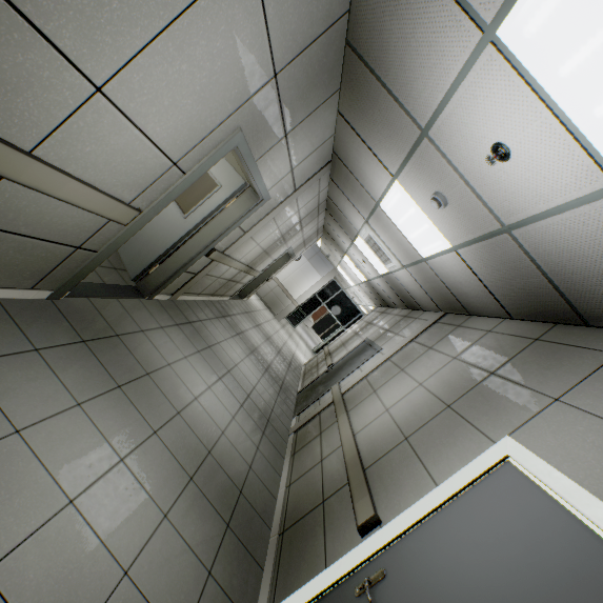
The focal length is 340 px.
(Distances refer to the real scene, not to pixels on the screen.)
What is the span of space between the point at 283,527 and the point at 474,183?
11.5 ft

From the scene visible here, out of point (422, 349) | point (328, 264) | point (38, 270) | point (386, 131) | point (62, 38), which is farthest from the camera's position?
point (328, 264)

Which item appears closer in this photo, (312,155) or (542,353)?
(542,353)

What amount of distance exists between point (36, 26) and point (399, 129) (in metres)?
2.60

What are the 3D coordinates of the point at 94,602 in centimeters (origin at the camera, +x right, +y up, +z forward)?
(-102, -148, 159)

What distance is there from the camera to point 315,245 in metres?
14.4

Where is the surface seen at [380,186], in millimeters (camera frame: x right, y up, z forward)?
(970, 1417, 4233)

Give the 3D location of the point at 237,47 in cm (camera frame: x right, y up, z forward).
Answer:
(-39, 154, 206)

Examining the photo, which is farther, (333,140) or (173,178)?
(333,140)

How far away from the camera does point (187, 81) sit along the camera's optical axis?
2000 millimetres

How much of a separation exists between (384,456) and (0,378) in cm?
299

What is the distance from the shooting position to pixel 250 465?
3.84 meters

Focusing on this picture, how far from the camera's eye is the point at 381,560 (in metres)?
2.07

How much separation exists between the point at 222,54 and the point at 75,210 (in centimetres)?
138

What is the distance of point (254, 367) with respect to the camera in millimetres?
6641

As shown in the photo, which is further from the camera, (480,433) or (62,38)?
(480,433)

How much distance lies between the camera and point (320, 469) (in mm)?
3773

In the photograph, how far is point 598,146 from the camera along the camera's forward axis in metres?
1.68

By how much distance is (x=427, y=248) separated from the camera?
14.2 feet

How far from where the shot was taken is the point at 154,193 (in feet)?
8.81

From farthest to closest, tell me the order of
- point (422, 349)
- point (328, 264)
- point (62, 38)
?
point (328, 264)
point (422, 349)
point (62, 38)

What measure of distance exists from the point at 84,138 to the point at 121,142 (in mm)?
238

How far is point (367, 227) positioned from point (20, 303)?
4.79 meters
